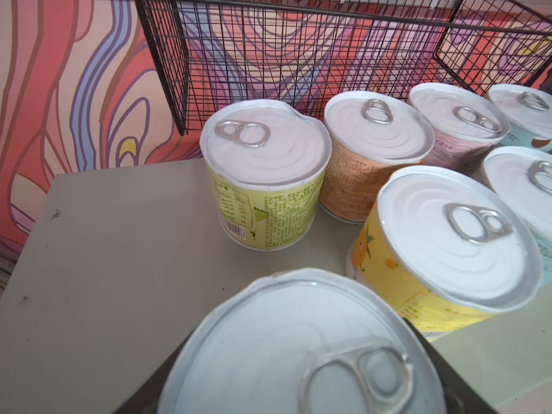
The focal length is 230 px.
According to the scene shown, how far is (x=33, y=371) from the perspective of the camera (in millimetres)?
126

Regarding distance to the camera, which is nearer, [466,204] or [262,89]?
[466,204]

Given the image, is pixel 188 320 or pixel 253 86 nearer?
pixel 188 320

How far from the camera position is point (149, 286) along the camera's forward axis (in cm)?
14.9

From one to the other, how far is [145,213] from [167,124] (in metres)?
0.27

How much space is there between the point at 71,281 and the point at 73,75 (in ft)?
0.99

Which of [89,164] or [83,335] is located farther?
[89,164]

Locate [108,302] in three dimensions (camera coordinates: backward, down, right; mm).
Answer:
(-144, 51, -94)

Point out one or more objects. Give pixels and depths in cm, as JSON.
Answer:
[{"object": "tenth can", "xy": [300, 344], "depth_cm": 6.6}, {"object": "yellow can", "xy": [443, 251], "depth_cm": 9.6}]

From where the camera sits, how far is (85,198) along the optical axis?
0.616 feet

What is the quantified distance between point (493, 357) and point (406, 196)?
0.10m

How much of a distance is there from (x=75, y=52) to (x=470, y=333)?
18.79 inches

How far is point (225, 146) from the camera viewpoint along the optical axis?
13.3 cm

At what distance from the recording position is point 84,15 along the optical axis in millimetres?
287

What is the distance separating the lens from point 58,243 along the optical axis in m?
0.17

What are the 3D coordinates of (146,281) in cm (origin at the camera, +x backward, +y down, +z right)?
(-15.1, 4.2, -7.7)

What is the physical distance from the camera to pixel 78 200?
0.19 meters

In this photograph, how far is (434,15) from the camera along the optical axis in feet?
0.98
